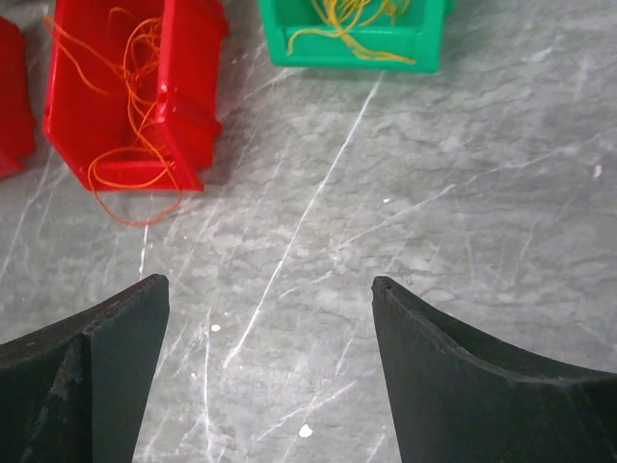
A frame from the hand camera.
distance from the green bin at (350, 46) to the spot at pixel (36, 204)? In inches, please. Estimated: 14.1 inches.
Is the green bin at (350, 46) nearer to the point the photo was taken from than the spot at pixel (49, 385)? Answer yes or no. no
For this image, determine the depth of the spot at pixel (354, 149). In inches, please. 12.5 inches, roughly.
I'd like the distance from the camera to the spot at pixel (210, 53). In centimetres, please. The depth is 34.1 centimetres.
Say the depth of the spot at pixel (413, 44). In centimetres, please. 26.7 centimetres or so.
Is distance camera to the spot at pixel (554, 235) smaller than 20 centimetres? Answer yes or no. no
